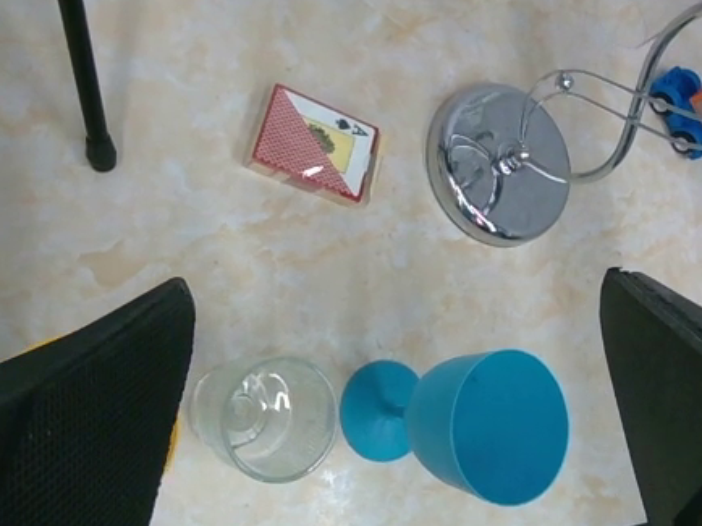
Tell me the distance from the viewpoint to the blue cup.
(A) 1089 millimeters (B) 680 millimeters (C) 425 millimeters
C
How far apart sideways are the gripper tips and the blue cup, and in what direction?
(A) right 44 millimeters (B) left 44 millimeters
A
